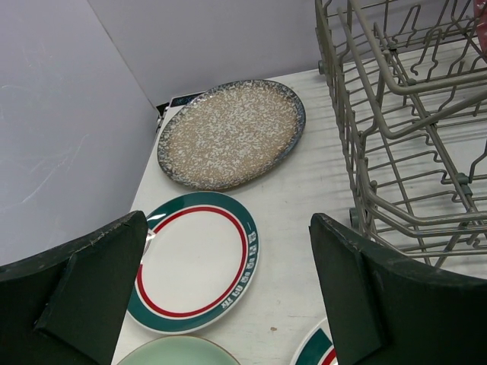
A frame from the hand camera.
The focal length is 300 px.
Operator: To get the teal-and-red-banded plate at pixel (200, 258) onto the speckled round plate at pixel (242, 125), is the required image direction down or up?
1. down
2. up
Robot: 2
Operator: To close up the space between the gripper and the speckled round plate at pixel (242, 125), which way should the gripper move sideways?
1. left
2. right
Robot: 2
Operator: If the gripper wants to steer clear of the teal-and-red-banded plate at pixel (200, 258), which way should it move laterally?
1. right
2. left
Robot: 1
